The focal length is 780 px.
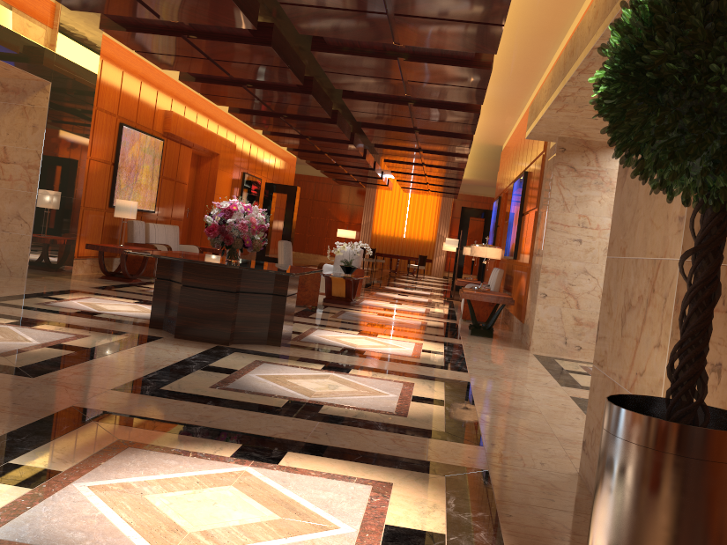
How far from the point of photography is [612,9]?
5026mm

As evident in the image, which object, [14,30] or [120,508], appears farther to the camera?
[14,30]

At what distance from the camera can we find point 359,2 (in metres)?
7.08

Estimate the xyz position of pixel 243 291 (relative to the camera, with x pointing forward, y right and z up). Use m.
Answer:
(7.33, -1.12, -0.18)

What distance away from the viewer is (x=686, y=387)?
1.94 meters

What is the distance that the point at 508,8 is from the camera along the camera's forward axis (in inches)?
264

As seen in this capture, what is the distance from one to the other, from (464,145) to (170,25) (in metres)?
7.71

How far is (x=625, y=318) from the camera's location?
12.1ft

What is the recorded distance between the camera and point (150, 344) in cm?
670

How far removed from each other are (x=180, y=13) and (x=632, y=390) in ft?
21.9

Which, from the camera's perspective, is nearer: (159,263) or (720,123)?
(720,123)

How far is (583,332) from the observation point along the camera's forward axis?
9810mm

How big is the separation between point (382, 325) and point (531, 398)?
4.41m

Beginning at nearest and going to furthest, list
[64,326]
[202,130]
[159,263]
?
1. [64,326]
2. [159,263]
3. [202,130]

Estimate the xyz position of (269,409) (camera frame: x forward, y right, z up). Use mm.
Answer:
(4857, -582, -847)

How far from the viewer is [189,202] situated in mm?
18504

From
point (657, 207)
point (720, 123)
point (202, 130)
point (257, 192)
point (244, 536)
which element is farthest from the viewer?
point (257, 192)

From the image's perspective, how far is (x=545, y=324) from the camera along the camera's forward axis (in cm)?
986

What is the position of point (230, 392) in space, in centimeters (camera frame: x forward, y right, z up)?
(522, -88, -79)

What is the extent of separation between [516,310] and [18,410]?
28.2ft

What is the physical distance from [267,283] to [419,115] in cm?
624

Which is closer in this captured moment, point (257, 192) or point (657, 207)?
point (657, 207)

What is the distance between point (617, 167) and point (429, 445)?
6.35 m
